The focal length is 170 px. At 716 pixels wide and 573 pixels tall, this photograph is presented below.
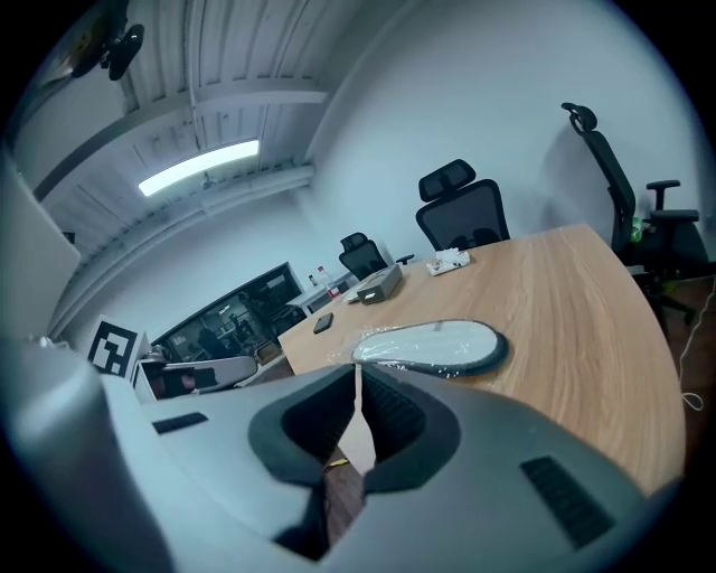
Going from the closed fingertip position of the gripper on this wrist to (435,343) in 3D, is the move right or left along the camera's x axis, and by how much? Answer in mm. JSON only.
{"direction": "right", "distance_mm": 133}

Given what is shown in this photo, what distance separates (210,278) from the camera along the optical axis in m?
2.126

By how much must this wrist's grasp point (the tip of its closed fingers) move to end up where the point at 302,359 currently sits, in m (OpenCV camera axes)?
(-0.163, 0.189, 0.388)

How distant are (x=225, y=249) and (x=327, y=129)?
7.536ft

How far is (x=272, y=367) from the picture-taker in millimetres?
2298

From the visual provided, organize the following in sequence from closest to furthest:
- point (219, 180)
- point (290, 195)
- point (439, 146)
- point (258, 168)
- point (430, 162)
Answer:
point (439, 146) → point (430, 162) → point (219, 180) → point (258, 168) → point (290, 195)

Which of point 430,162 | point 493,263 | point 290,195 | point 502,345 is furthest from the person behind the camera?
point 290,195

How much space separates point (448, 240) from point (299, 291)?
8.398 feet

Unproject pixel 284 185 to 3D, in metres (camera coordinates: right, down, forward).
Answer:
(-1.137, -1.552, 2.348)

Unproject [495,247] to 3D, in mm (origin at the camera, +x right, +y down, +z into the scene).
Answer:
(513, -131, 519)

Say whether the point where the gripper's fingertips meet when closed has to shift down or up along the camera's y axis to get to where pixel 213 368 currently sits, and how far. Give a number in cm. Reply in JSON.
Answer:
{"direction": "down", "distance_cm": 3.6}

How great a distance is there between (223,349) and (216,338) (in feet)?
0.680

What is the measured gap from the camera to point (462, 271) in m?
0.504

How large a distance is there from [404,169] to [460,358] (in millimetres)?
1710

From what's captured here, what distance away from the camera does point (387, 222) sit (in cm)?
187.7

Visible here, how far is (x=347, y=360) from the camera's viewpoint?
38.2 centimetres

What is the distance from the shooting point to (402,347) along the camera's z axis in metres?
0.282

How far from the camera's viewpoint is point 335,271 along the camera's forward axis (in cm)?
310.0

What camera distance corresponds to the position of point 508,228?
3.313 ft

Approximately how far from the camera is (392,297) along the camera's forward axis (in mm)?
626

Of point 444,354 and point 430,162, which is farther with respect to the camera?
point 430,162

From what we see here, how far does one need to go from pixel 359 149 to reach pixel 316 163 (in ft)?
3.175

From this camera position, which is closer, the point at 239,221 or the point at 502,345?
the point at 502,345

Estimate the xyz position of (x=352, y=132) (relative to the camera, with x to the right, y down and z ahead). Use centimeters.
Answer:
(-4.1, -168.1, 152.3)

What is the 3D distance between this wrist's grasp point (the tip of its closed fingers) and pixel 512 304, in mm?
334

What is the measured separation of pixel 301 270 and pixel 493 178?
283.5cm
